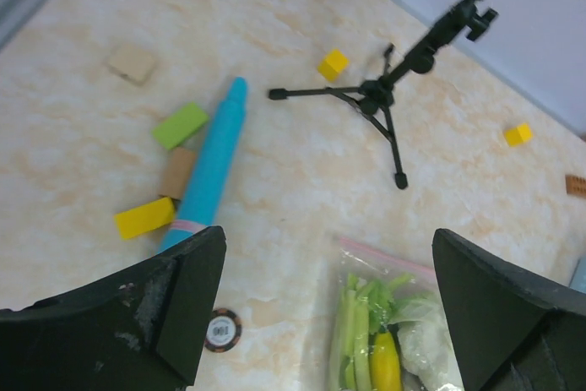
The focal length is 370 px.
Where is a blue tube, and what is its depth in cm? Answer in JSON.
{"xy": [194, 216], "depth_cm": 32.9}
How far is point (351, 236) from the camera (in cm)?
42.5
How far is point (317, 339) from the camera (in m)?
0.38
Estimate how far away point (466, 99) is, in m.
0.55
